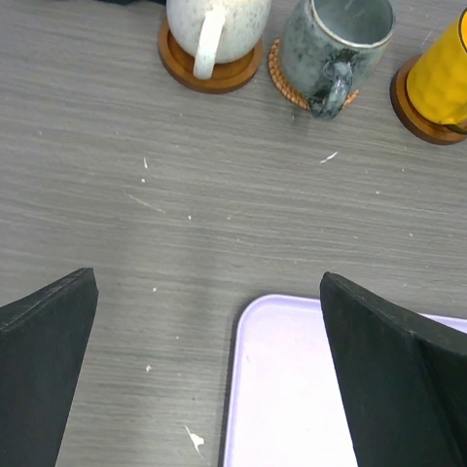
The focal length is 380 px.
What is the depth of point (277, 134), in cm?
38.9
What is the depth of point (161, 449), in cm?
30.1
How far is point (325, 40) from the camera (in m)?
0.317
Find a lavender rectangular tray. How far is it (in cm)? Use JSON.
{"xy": [291, 390], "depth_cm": 32.5}
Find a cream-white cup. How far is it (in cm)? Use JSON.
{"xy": [218, 19], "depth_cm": 30.8}
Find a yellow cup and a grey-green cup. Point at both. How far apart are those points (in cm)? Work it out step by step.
Yellow cup: at (466, 63), depth: about 33.6 cm
Grey-green cup: at (335, 40), depth: about 31.3 cm
Gap in the image plane: about 12.5 cm
Depth gap = 33.6 - 31.3 = 2.3 cm
Straight-line distance = sqrt(gap in the image plane^2 + depth gap^2) = sqrt(12.5^2 + 2.3^2) = 12.7 cm
